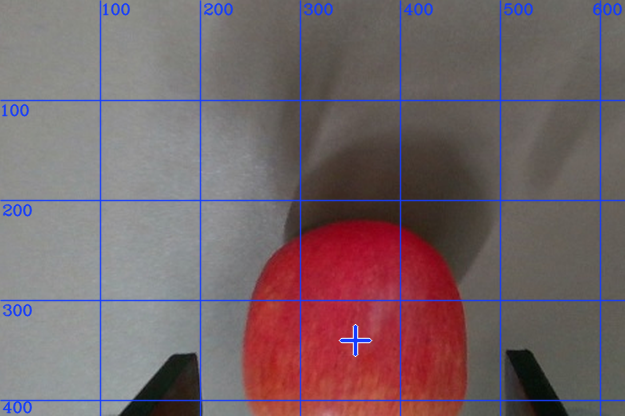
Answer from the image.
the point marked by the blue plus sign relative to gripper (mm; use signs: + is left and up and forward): -2, +16, -21
